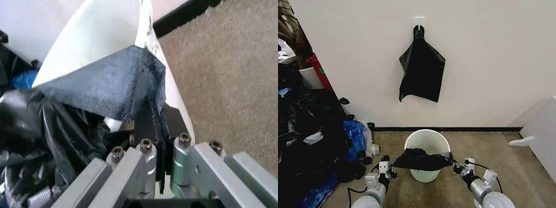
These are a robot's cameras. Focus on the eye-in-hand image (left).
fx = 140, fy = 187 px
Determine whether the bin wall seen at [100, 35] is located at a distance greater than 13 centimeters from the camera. yes
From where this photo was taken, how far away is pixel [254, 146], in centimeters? I'd estimate 26.6 centimeters.
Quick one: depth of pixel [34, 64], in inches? It's roughly 27.0 inches from the lens.
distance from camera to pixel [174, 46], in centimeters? Approximately 47.5 centimeters.
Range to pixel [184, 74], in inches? 16.2 inches, roughly.
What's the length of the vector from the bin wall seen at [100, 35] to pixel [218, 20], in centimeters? Roughly 34.5 centimeters.
